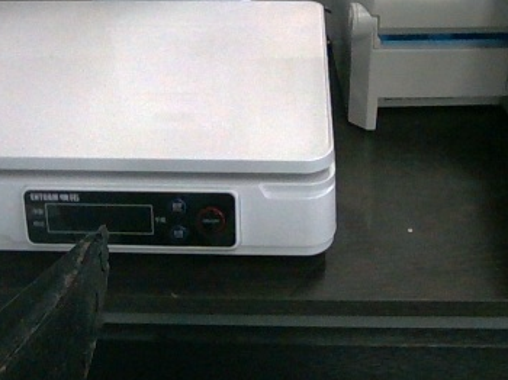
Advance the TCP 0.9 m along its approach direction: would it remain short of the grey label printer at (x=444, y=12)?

Nope

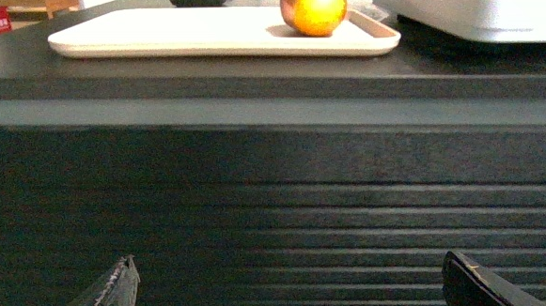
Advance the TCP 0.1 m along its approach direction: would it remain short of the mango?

Yep

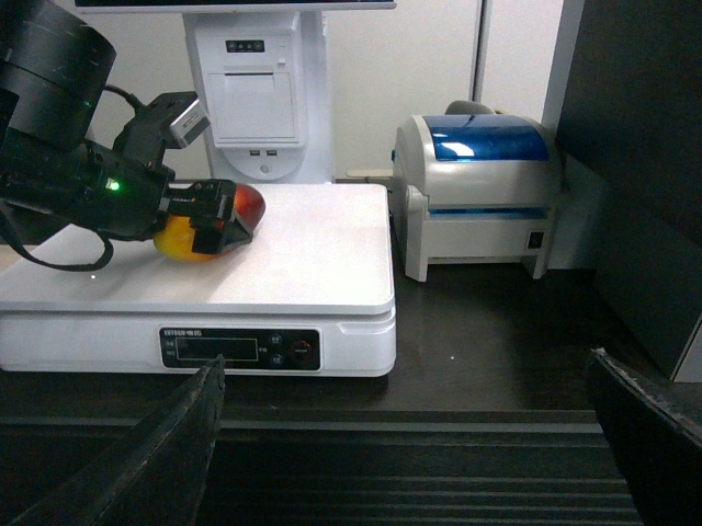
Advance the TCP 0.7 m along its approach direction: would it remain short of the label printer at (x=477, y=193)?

Nope

